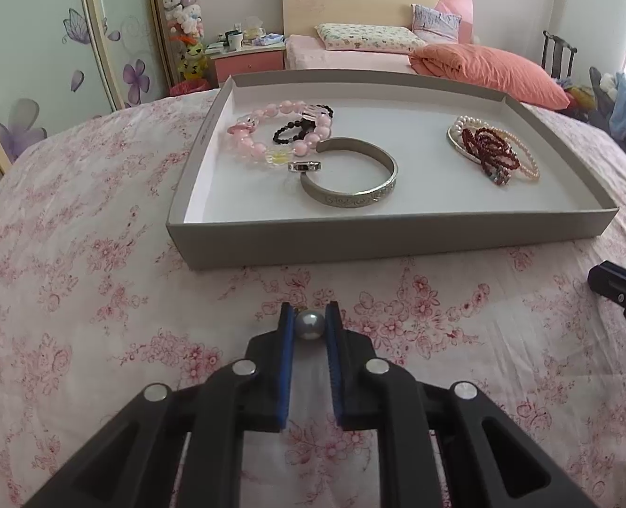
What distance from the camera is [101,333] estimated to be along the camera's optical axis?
11.9 cm

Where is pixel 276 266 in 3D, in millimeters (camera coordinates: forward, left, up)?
(148, 19, -6)

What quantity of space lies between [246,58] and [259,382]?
1.90 m

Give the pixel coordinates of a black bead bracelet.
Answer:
(299, 127)

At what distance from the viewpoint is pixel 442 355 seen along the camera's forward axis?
0.12m

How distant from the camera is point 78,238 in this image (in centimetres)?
15.8

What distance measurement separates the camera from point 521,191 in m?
0.19

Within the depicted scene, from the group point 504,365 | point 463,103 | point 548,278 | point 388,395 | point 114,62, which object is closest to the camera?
point 388,395

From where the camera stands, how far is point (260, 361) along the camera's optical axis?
0.08 meters

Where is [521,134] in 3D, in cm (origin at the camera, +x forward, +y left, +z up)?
(24.6, -24.0, 13.3)

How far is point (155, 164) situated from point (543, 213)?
28.1 cm

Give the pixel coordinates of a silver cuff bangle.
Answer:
(353,176)

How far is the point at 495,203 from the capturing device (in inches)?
7.00

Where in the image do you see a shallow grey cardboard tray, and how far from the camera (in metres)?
(395, 237), 0.133 metres

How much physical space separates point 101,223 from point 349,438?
0.669 ft

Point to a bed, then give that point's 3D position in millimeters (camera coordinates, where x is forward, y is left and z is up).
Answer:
(358, 58), at (1263, -243, 1028)

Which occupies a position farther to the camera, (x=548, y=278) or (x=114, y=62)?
(x=114, y=62)

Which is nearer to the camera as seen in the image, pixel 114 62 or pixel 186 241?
pixel 186 241

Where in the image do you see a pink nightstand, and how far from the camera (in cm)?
(247, 61), 147.1 cm

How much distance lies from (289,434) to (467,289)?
112 millimetres

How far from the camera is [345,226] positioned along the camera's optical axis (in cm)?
12.4

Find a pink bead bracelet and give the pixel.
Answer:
(273, 134)

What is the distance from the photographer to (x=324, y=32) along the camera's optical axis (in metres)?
1.38
